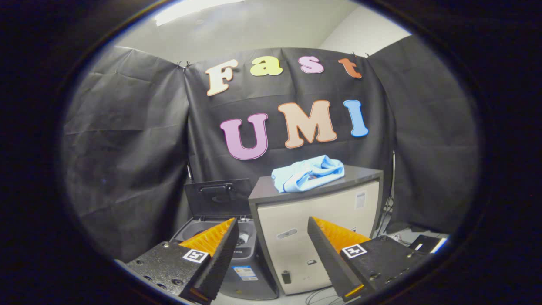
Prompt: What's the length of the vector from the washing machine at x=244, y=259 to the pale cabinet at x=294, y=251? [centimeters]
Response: 15.6 cm or so.

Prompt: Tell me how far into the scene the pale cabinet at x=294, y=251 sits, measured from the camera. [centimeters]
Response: Roughly 31.2 cm.

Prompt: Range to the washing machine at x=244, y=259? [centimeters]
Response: Looks like 30.6 cm.

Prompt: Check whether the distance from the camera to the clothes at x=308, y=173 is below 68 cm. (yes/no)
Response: yes

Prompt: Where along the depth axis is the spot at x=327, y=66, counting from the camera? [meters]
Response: I'd say 0.823 m.

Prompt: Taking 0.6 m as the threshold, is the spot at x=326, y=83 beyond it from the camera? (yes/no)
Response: yes

